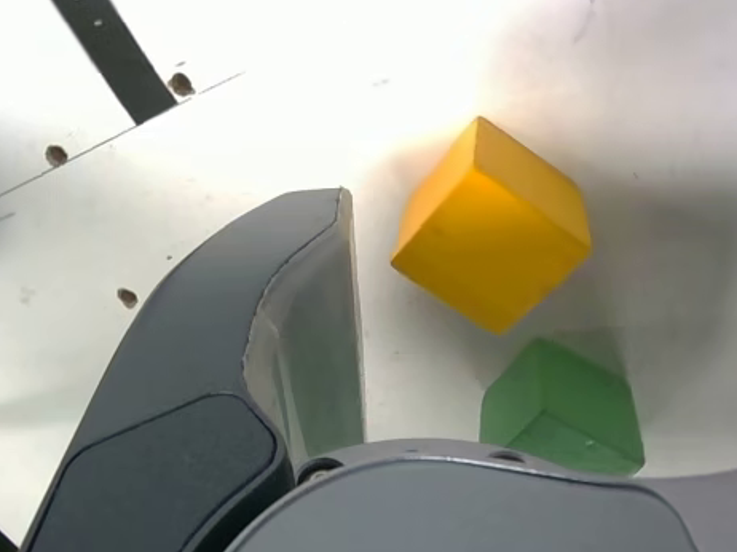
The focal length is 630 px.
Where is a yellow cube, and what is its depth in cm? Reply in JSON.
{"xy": [495, 227], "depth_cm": 16.6}
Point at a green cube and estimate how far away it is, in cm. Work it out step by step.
Pixel: (555, 407)
Opposite edges: (492, 384), (639, 429)
Size in the image = √((639 - 492)² + (429 - 384)²) = 154 px
Actual size ≈ 5.4 cm
Distance from the camera = focal length × actual size / size in the image = 630 × 5.4 / 154 = 22.1 cm
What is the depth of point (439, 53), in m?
0.186
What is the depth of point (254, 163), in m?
0.220
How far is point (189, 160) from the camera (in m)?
0.226
